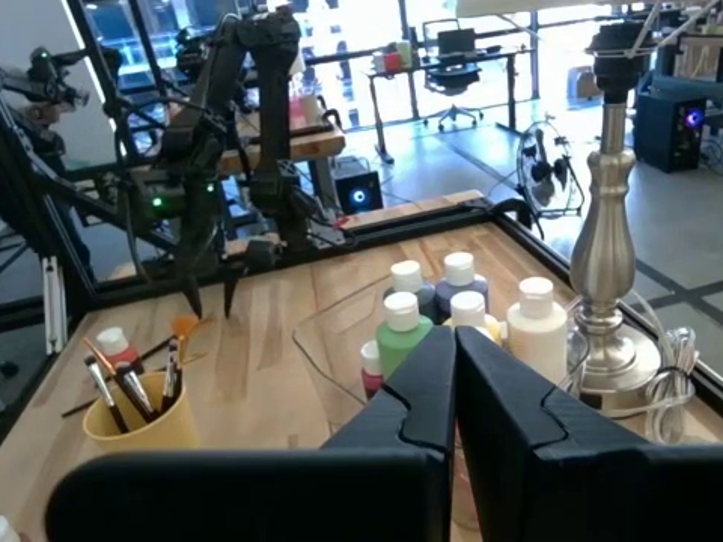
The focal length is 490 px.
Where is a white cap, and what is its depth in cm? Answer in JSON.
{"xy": [399, 301], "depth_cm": 39.8}
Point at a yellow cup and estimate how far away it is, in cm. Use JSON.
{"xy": [169, 434], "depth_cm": 40.8}
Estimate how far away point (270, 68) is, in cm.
76.7
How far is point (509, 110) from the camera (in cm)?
442.5
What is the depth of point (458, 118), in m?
4.841
